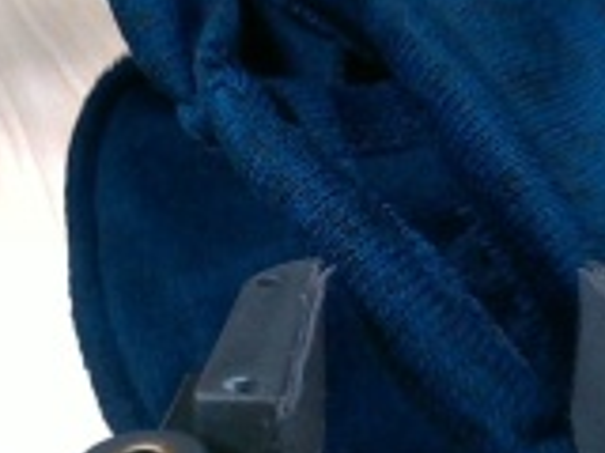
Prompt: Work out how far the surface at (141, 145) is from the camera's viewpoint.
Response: Around 222 millimetres.

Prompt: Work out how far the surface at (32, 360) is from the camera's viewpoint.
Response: Around 214 millimetres.

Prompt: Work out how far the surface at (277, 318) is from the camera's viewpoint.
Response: Around 89 millimetres.

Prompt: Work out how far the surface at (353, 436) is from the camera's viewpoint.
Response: Around 146 millimetres.

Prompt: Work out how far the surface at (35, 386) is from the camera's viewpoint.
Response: Around 209 millimetres.

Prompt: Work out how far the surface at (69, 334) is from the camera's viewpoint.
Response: Around 218 millimetres.

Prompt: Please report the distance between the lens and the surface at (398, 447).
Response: Around 145 millimetres.

